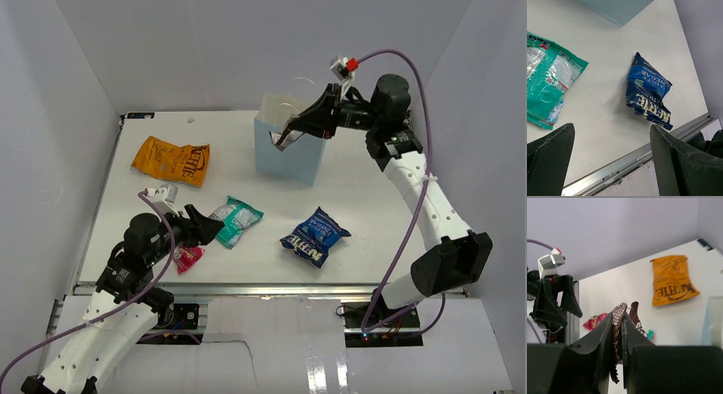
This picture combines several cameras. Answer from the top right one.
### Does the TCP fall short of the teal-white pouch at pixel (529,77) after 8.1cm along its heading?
yep

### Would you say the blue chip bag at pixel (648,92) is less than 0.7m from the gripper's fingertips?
yep

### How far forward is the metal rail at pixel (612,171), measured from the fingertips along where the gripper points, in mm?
55

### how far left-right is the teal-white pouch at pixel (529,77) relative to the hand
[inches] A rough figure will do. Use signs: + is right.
-6

